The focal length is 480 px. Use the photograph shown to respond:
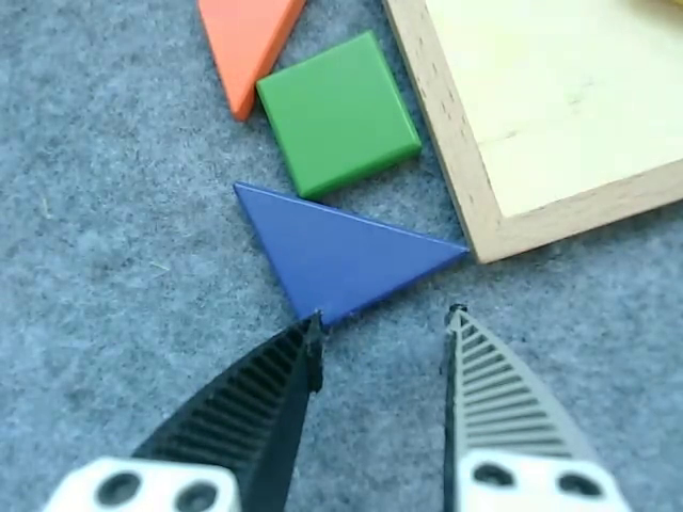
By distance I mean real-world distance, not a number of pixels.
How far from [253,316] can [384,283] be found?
0.127ft

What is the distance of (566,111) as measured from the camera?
0.127 meters

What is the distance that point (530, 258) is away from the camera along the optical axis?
128 millimetres

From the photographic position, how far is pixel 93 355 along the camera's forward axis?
13.8 cm

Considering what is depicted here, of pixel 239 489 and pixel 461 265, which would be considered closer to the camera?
pixel 239 489

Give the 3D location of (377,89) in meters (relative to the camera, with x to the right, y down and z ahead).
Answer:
(0.009, -0.044, 0.127)

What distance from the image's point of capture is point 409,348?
0.129 metres

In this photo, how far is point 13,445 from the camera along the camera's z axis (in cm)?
13.9

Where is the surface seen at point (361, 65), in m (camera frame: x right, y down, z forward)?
(0.005, -0.051, 0.128)

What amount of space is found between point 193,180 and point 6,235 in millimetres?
59

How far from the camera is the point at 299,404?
0.107 m

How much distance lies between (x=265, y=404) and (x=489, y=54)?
0.347 feet

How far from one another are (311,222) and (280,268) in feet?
0.047

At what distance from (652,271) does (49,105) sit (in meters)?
0.175

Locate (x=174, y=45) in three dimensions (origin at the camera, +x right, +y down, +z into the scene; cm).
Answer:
(-4.9, -6.2, 14.2)

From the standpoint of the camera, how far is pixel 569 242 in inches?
4.99

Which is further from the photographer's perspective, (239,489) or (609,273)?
(609,273)

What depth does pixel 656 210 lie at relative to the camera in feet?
0.409

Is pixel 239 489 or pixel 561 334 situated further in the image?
pixel 561 334

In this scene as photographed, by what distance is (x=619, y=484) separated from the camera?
12.1cm
